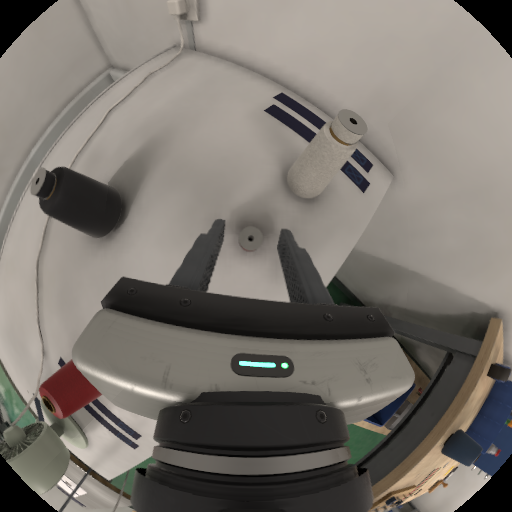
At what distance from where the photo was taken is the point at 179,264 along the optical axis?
0.221 meters

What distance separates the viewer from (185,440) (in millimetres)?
27

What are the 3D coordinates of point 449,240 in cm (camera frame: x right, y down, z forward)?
(38.0, -3.0, 24.7)

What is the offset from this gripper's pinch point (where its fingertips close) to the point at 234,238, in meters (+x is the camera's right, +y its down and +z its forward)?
(-0.021, 0.002, 0.023)

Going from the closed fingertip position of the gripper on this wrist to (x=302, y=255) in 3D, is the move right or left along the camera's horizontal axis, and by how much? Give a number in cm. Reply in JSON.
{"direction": "right", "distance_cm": 4.1}

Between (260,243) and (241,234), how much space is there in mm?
23

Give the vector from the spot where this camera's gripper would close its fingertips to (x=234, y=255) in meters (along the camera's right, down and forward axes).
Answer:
(-0.021, 0.023, 0.021)

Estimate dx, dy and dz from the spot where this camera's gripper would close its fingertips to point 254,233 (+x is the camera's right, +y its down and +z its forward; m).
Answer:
(0.003, -0.002, 0.009)

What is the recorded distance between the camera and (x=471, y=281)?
0.789ft

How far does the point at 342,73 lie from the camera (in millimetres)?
170

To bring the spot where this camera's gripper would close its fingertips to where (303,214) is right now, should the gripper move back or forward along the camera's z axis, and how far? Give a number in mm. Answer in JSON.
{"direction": "forward", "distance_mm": 33}

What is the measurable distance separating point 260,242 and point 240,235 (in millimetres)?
23

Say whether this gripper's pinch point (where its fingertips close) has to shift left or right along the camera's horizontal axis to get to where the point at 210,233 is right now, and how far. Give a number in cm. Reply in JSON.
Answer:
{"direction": "left", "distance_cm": 3.4}

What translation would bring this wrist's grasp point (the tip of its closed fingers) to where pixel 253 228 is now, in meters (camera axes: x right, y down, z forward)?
(0.001, -0.008, 0.009)

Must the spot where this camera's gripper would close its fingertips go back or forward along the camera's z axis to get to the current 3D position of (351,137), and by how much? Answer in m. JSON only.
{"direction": "back", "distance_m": 0.088}

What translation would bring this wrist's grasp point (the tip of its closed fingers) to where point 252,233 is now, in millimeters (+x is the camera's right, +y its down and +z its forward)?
(0, -2, 9)

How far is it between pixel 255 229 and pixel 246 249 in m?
0.025

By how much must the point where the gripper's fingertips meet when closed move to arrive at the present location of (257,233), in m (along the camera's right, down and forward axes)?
(0.006, -0.002, 0.009)

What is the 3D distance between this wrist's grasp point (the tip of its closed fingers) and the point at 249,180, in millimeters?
79

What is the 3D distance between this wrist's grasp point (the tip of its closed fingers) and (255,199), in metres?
0.055
